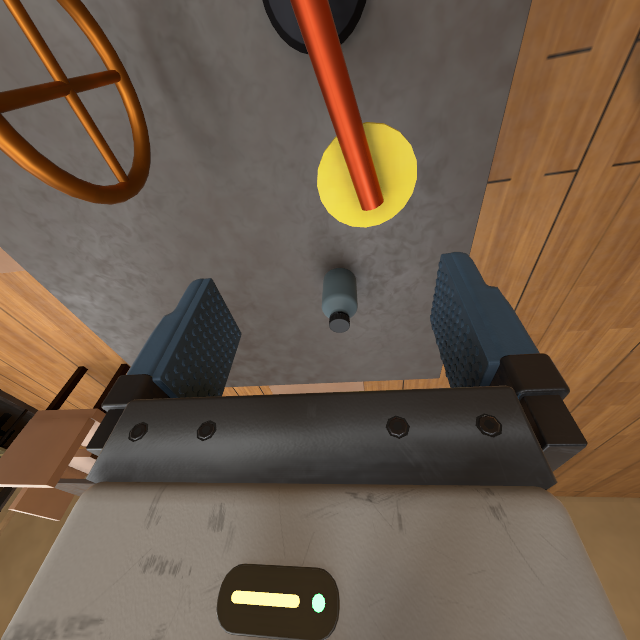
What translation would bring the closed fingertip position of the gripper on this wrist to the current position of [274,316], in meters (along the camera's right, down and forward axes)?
(-0.121, 0.000, 0.610)

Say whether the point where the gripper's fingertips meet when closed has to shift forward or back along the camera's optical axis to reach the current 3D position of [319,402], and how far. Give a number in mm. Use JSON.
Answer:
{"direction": "back", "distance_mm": 64}

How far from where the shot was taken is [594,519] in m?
4.078

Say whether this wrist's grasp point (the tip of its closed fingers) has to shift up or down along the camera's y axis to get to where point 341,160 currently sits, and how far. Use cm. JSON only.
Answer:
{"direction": "up", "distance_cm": 14.5}

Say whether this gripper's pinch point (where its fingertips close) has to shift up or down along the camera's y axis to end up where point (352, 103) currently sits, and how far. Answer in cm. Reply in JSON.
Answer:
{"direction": "up", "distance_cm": 16.4}

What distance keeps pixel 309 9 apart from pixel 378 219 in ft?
0.571

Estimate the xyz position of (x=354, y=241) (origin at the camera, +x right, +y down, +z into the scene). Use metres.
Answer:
(0.069, -0.157, 0.572)

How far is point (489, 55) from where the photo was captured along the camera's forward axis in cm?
36.9

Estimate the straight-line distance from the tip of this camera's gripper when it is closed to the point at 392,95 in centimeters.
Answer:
42.3

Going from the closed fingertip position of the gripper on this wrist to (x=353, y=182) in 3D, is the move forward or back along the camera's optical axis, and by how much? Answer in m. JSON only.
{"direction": "forward", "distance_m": 0.144}

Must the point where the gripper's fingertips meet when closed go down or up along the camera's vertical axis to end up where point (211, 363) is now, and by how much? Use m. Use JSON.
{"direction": "down", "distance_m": 0.028}

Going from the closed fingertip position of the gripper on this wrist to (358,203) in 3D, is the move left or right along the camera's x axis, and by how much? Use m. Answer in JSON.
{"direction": "right", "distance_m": 0.038}

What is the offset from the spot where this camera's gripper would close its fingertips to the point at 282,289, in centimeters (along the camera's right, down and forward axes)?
(-9.1, -6.3, 54.2)

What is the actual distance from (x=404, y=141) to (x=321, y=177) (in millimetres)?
83

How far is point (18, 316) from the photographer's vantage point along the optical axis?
1939 mm

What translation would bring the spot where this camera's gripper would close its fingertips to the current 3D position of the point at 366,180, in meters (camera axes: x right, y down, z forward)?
(0.041, -0.121, 0.136)

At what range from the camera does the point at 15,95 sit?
0.237m

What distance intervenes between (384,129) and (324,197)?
0.268 ft

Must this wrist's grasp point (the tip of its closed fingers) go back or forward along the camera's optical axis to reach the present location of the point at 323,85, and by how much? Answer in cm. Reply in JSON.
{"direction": "forward", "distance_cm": 9.0}

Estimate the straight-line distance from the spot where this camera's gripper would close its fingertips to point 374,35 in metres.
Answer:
0.425
